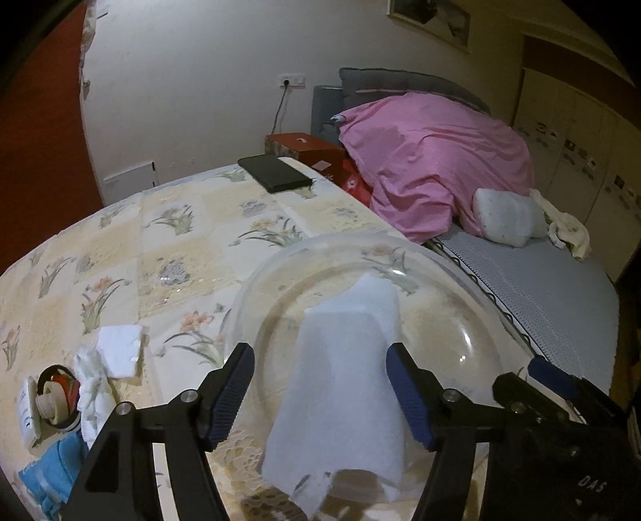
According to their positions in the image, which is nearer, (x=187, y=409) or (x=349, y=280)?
(x=187, y=409)

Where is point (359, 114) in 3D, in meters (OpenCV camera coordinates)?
(0.228, -1.024, 1.238)

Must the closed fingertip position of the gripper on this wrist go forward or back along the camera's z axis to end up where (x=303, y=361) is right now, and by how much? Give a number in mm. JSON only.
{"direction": "forward", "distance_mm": 40}

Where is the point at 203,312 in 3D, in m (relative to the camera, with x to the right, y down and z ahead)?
(-0.105, 0.027, 0.201)

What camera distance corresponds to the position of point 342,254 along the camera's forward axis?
0.889 ft

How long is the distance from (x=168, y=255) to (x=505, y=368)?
0.38 metres

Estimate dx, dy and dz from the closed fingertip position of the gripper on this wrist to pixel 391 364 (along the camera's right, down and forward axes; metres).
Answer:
(0.033, 0.003, -0.022)

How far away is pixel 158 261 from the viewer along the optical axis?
23.4 cm

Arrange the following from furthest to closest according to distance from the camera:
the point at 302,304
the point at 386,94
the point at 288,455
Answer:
the point at 386,94 → the point at 302,304 → the point at 288,455

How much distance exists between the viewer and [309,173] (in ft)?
1.36

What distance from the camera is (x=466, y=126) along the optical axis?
0.94 meters

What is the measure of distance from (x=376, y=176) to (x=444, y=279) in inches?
37.29

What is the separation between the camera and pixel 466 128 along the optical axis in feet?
3.03

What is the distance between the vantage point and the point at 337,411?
137 millimetres

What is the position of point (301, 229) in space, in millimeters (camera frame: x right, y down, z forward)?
(-25, -64, 294)

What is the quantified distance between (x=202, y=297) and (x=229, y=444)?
0.13 meters

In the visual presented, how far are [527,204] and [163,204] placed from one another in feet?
4.90

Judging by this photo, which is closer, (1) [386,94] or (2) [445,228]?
(2) [445,228]

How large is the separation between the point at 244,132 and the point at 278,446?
172.9cm

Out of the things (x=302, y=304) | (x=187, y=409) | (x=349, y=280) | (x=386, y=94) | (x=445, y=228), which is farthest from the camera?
(x=386, y=94)

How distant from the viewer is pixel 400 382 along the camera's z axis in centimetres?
9.5

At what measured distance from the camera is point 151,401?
139mm

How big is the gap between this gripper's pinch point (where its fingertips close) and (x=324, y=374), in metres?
0.04

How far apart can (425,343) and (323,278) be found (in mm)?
115

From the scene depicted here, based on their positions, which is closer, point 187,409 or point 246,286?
point 187,409

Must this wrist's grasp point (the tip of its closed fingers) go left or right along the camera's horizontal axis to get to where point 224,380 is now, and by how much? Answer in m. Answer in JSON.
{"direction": "left", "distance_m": 0.035}

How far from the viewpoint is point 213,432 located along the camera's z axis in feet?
0.20
